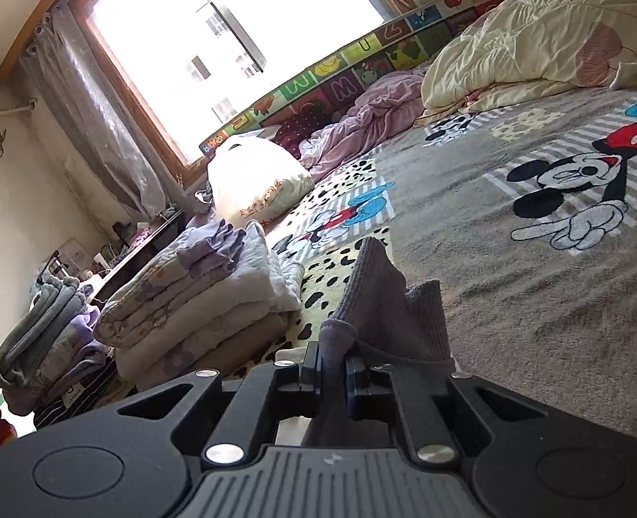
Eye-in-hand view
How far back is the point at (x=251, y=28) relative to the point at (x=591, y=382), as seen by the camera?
139.4 cm
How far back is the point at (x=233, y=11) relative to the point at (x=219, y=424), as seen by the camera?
146.0 cm
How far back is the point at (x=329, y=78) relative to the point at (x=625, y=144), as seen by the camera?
119.9 cm
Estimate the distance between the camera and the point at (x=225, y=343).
47.5 cm
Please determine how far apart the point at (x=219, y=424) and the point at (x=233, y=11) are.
201.7 cm
